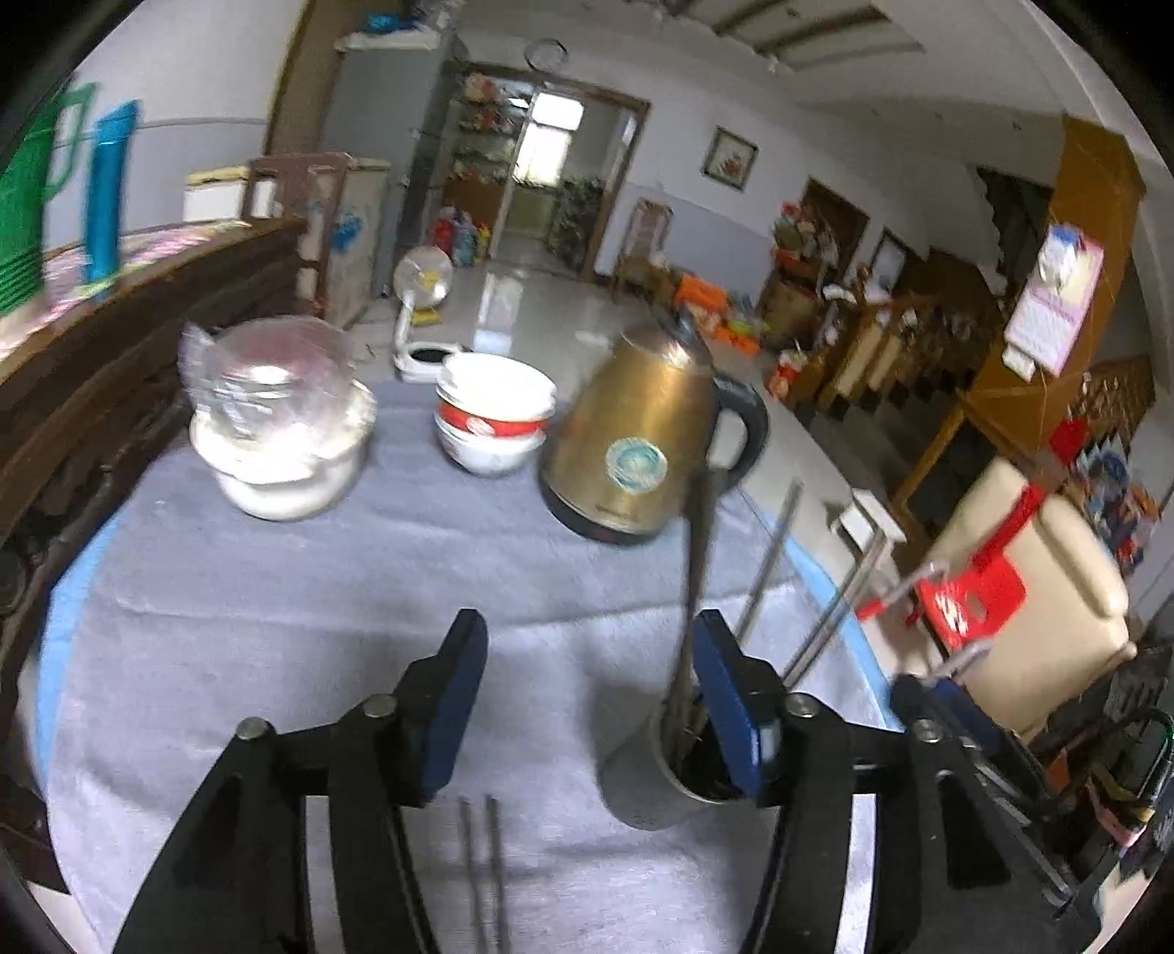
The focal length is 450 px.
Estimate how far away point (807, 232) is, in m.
3.843
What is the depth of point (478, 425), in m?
0.425
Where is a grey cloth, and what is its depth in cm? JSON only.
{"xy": [294, 588], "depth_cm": 31.5}
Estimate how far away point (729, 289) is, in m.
4.287
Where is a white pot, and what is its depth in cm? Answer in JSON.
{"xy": [287, 470], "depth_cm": 30.0}
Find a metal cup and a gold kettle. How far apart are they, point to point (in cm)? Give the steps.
Metal cup: at (661, 771), depth ≈ 20.7 cm
Gold kettle: at (646, 434), depth ≈ 40.3 cm
Gap in the image plane ≈ 20.5 cm
Depth gap = 40.3 - 20.7 = 19.6 cm
Total distance = sqrt(gap in the image plane^2 + depth gap^2) = sqrt(20.5^2 + 19.6^2) = 28.4 cm
